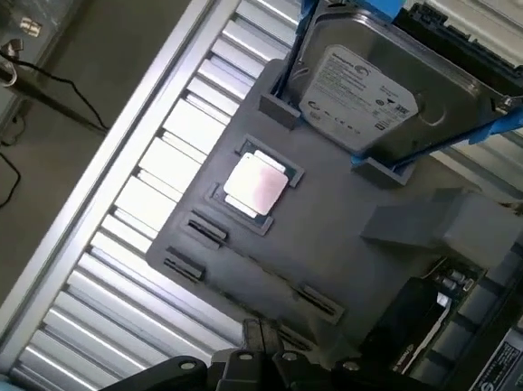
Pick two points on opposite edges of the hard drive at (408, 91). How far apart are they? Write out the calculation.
Real size ~ 9.8 cm
Edges: (308, 27), (469, 130)
Size in the image = sqrt((469 - 308)**2 + (130 - 27)**2) = 191 px
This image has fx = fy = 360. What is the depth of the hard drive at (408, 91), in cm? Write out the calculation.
Distance = focal length * real size / size in the image = 360 * 9.8 / 191 = 18.5 cm
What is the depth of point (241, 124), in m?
0.30
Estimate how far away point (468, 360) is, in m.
0.29
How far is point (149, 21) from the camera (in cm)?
110.7
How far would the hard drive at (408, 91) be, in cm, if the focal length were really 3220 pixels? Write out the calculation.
Distance = focal length * real size / size in the image = 3220 * 9.8 / 191 = 165.2 cm
